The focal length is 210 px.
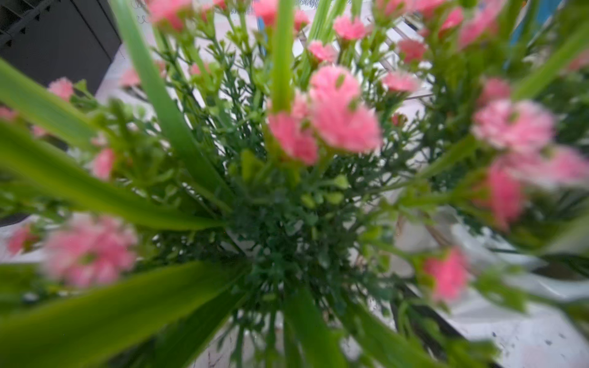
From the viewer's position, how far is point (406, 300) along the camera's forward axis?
8.5cm

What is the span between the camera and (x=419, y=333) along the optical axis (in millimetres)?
77

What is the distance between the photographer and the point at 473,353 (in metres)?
0.06

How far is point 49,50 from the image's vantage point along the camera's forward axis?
231 millimetres

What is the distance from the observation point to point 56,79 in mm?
236

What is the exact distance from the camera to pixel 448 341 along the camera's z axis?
0.213 feet

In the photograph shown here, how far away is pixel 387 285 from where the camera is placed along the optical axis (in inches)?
3.53

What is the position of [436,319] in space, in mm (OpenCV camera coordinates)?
(56, 51, 80)

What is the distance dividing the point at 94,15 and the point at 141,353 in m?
0.47

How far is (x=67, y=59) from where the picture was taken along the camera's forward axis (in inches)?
10.09

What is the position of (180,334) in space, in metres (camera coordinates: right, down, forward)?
(-0.032, 0.042, 0.060)

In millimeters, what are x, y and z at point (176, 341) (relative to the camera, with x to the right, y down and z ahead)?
(-32, 43, 58)

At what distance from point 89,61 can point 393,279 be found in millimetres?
441

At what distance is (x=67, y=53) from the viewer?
0.844 feet
